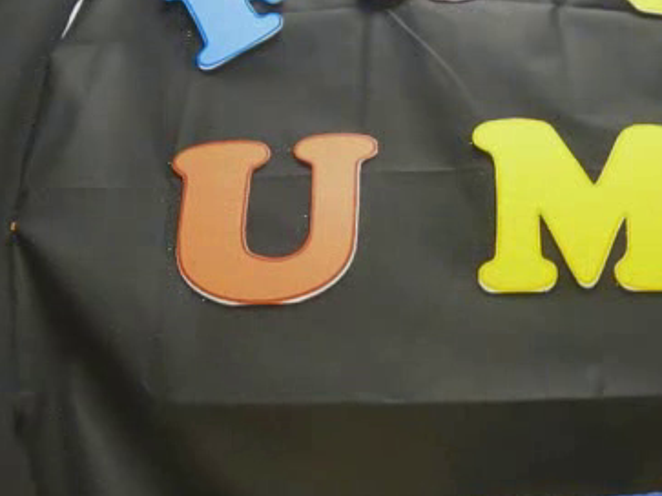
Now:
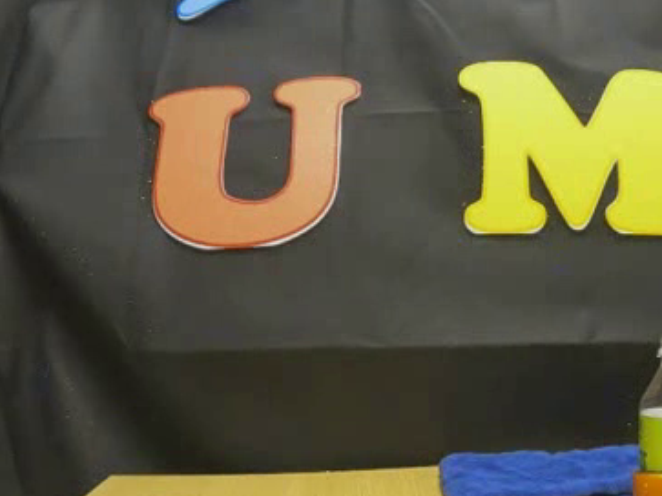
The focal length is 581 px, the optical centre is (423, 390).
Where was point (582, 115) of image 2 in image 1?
[592, 172]
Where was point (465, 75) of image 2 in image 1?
[479, 133]
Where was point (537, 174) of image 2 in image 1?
[548, 232]
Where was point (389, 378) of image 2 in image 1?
[406, 431]
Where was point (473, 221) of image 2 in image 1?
[486, 280]
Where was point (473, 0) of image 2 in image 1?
[485, 55]
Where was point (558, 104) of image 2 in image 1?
[569, 162]
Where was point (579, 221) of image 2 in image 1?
[588, 279]
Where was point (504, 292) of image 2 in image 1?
[516, 349]
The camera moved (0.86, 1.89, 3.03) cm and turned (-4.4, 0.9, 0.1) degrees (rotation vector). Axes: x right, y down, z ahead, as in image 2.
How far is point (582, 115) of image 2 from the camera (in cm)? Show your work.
Match in image 1: (592, 172)
Lens distortion: too large to triangulate
Depth by eye ≈ 69.6 cm
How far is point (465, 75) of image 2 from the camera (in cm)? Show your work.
Match in image 1: (479, 133)
Lens distortion: too large to triangulate
Depth by eye ≈ 69.0 cm
